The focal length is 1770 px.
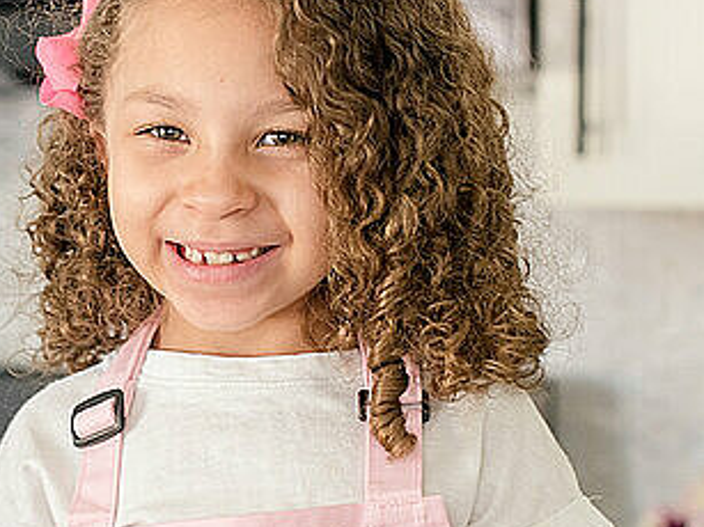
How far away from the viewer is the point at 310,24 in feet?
3.24

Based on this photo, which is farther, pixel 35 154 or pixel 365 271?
pixel 35 154

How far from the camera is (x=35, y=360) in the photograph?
1191 millimetres

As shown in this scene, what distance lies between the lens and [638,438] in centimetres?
206

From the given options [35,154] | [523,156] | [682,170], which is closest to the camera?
[523,156]

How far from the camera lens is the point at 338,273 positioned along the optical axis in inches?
41.4

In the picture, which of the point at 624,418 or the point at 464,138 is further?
the point at 624,418

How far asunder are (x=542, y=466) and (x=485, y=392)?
6 cm

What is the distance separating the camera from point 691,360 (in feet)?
6.73

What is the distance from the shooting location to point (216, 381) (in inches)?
42.5

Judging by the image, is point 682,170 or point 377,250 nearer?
point 377,250

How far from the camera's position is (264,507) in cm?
105

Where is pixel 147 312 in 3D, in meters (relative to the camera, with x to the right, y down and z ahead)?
(-0.13, 0.03, 1.16)

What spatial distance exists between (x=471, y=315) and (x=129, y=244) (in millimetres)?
212

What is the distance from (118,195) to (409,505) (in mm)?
250

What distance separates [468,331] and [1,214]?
113 centimetres

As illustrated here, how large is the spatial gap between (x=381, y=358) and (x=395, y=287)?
46 millimetres

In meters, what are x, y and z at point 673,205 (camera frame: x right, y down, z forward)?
(0.31, -0.06, 1.73)

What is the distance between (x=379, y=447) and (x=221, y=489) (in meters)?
0.10

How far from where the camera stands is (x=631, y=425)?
2.06 metres

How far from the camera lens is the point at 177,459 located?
3.49ft

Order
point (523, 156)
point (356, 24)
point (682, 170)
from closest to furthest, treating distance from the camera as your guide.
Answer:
1. point (356, 24)
2. point (523, 156)
3. point (682, 170)

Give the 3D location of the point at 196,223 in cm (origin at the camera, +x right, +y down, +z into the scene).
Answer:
(-9, -2, 99)
